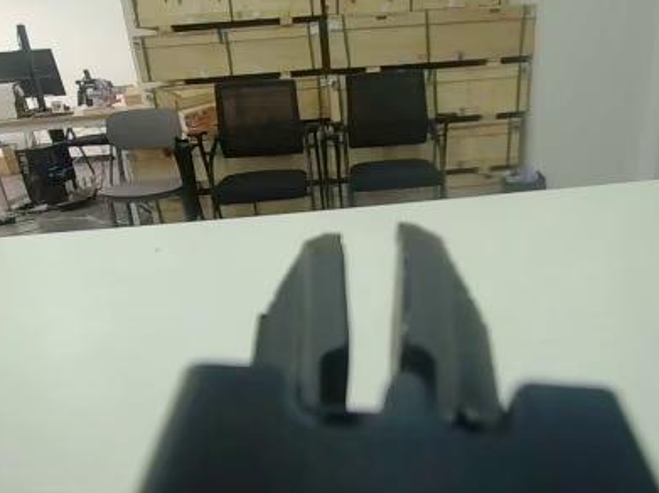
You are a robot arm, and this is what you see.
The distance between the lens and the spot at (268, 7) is 296.3 cm.
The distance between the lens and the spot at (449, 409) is 5.9 cm.
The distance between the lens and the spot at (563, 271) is 42.3 cm.
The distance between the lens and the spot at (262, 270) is 49.1 cm.
